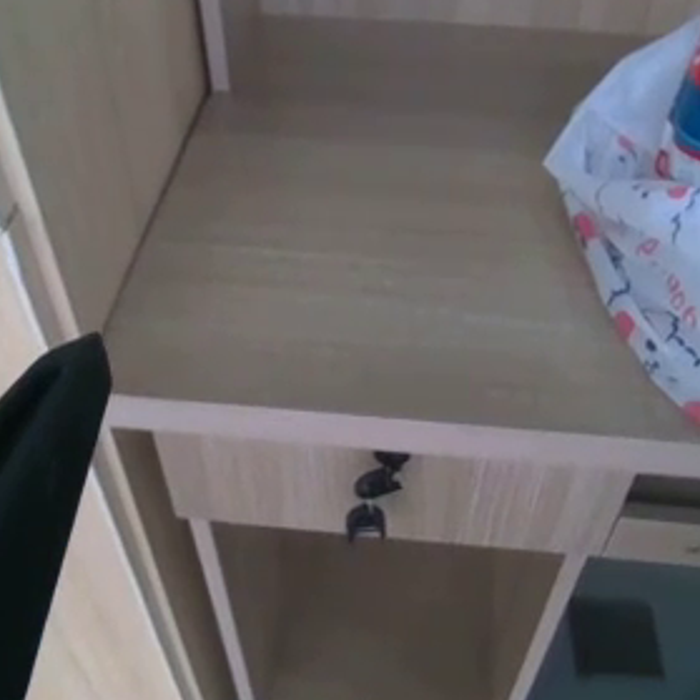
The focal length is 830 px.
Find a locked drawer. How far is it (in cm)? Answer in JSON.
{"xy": [244, 480], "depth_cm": 51.6}
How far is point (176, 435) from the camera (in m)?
0.492
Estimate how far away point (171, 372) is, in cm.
46.2
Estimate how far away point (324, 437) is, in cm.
45.6
